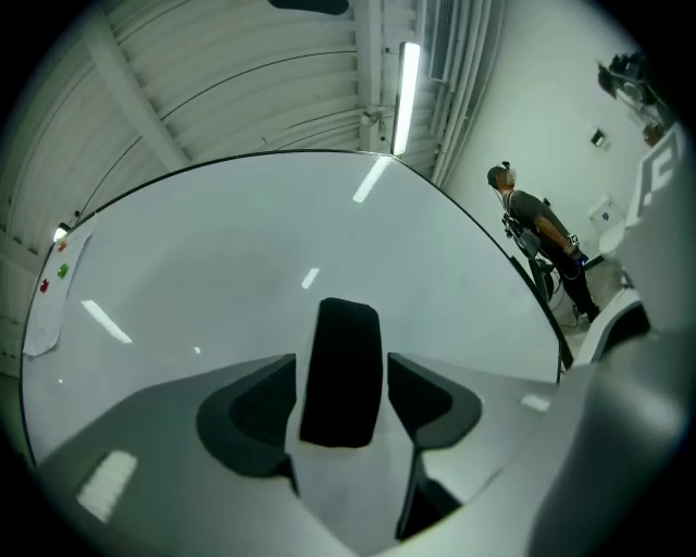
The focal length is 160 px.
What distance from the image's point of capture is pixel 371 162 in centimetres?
39.1

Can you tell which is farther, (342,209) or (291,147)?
(291,147)

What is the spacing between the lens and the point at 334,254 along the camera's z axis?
7.48 inches

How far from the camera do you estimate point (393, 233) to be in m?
0.24

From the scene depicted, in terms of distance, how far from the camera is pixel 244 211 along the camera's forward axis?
18.7 centimetres

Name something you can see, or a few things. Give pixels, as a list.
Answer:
- eraser [342,369]

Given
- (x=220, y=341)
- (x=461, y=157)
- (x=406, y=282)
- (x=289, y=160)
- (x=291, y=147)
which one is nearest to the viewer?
(x=220, y=341)

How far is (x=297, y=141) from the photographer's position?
1087 millimetres

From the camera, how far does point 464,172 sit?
1758 mm

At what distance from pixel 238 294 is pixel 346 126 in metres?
1.69

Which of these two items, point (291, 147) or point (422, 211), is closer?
point (422, 211)

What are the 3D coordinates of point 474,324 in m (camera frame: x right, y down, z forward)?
(0.176, 0.066, 0.190)

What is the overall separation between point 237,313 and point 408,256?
0.708 feet

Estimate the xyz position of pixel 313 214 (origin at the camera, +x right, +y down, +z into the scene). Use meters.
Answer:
(-0.048, -0.087, 0.217)

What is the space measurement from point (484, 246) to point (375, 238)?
0.969ft

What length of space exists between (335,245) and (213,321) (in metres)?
0.15

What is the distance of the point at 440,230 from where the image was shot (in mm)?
291

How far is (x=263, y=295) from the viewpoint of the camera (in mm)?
141
